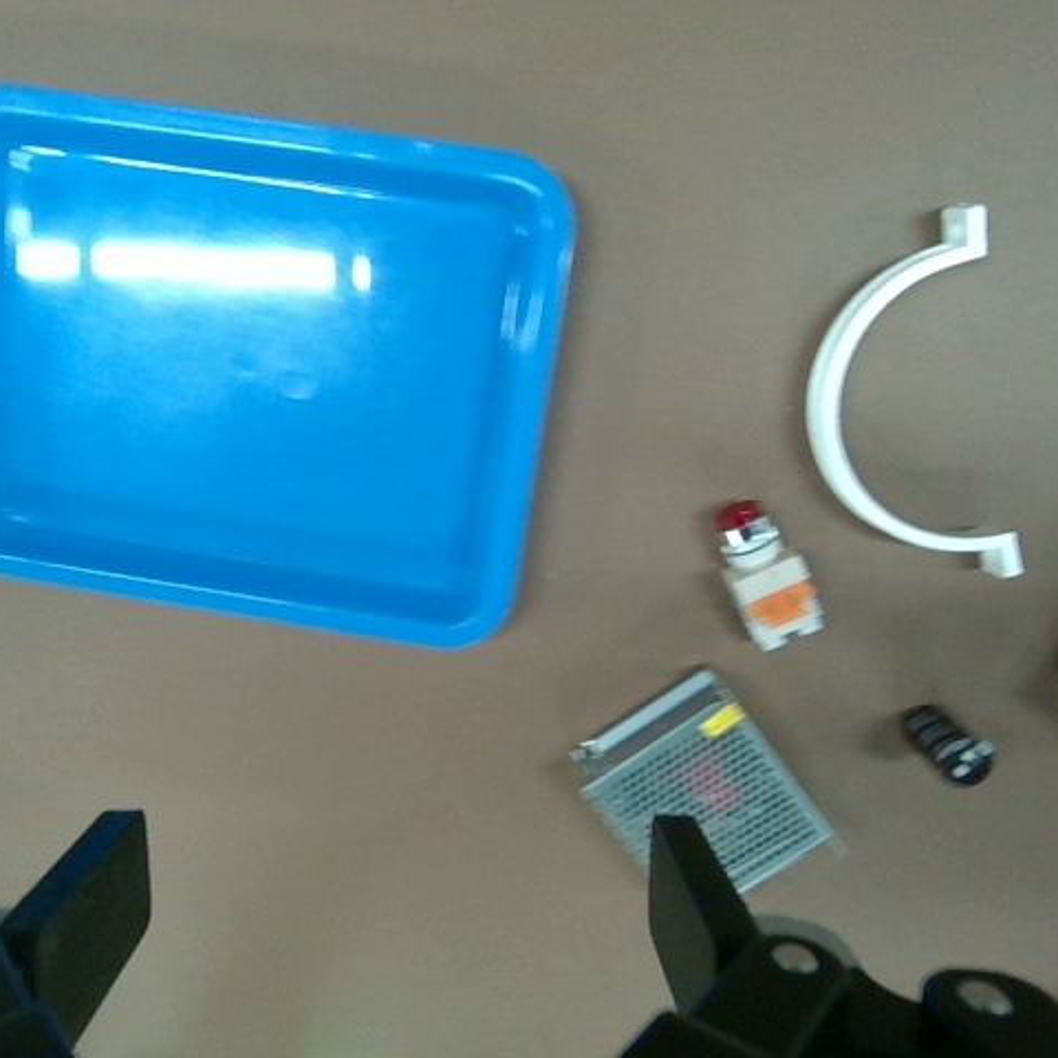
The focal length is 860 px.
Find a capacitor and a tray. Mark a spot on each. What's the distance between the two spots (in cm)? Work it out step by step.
Capacitor: at (962, 759), depth ≈ 45.7 cm
Tray: at (247, 347), depth ≈ 48.3 cm
Difference across the image ≈ 45.2 cm
Depth difference = 48.3 - 45.7 = 2.6 cm
Straight-line distance = √(difference across the image² + depth difference²) = √(45.2² + 2.6²) = 45.3 cm
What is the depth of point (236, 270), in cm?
47.3
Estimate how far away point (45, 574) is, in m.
0.49
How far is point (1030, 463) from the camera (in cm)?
47.0
